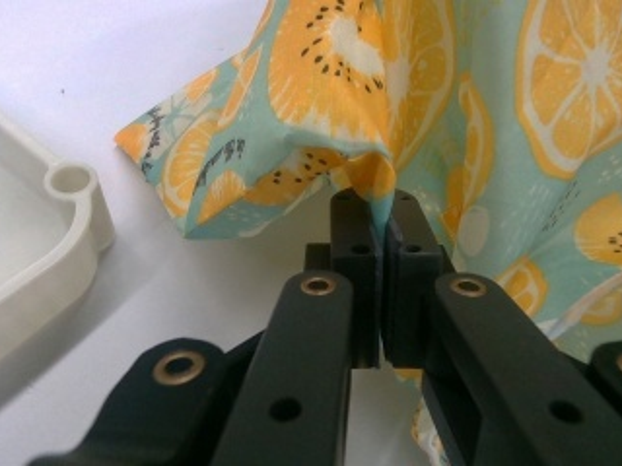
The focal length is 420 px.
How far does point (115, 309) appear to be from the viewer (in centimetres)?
17.3

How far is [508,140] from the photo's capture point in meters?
0.114

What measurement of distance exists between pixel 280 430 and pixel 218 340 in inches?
5.17

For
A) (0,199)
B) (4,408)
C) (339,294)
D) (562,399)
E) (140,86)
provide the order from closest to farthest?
(562,399)
(339,294)
(4,408)
(0,199)
(140,86)

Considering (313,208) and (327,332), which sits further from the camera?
(313,208)

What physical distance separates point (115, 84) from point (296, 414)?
233 mm

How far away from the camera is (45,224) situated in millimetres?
184

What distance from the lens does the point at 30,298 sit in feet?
0.462

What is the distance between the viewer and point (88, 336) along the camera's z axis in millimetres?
166

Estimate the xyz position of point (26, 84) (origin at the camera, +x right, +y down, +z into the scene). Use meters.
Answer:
(-0.144, -0.076, 0.224)

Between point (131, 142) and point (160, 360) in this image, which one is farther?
point (131, 142)

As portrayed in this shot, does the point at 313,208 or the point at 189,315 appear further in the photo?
the point at 313,208

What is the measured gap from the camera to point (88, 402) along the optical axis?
0.154m

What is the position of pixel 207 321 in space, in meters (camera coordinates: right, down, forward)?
(-0.043, 0.037, 0.178)

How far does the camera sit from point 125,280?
0.180 meters

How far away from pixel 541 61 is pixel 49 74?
0.772 feet

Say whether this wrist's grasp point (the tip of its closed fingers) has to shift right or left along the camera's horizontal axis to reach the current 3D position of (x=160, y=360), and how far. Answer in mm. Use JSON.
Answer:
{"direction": "left", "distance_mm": 35}

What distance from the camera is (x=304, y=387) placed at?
0.055m

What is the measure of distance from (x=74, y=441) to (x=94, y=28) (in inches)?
8.89

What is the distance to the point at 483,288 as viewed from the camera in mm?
75

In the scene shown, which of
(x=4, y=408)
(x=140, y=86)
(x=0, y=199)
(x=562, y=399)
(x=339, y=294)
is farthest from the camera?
(x=140, y=86)

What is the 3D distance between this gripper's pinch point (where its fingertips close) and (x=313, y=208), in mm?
112

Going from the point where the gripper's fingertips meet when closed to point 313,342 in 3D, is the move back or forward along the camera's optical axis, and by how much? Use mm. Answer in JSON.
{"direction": "back", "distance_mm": 43}

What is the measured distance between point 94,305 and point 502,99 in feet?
0.546

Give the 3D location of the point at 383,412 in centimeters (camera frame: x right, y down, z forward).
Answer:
(3.0, 7.4, 17.1)

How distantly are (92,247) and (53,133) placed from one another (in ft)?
0.276

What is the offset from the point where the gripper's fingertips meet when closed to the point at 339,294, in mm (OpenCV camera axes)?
(-7, 16, -31)
